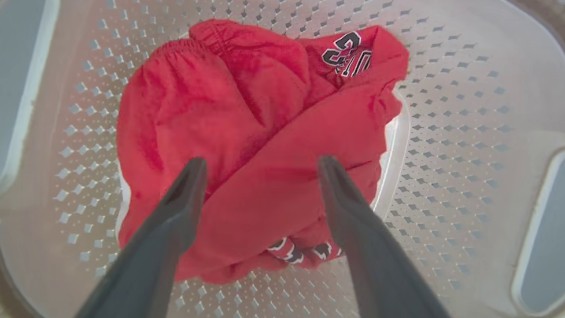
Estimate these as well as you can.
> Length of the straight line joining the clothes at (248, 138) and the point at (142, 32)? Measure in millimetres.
about 99mm
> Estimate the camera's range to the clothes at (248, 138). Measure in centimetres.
about 19cm
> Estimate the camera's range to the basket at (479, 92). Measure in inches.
about 9in
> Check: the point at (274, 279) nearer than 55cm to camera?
yes
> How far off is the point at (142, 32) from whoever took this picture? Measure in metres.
about 0.18m
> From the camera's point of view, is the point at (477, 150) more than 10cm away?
yes
